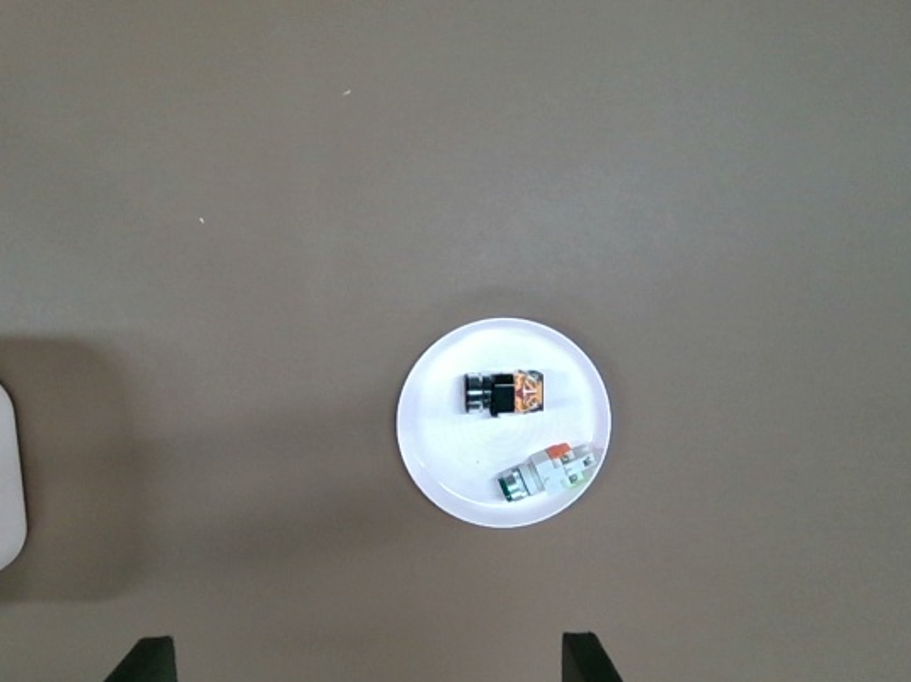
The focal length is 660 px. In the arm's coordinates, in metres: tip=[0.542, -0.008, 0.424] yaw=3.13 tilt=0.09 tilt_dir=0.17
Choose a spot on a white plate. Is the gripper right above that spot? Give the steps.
White plate: at (454, 452)
Spot straight below the gripper: (439, 412)
Offset right in the image ~ 0.013 m
Offset up in the image ~ -0.037 m
Image right, in the arm's axes = (cos(yaw), sin(yaw)) = (cos(3.13), sin(3.13)) = (-1.000, 0.012)
Image up, in the arm's axes = (-sin(yaw), cos(yaw)) = (-0.012, -1.000)
Move = offset right * image right + offset up * image up = 0.013 * (-1.000, 0.012) + (-0.037) * (-0.012, -1.000) = (-0.013, 0.037) m
New position = tip + move = (0.542, -0.008) + (-0.013, 0.037) = (0.529, 0.029) m
Distance to move = sqrt((-0.013)**2 + 0.037**2) = 0.039 m
Lined up (within 0.02 m)? 0.039 >= 0.02, so no
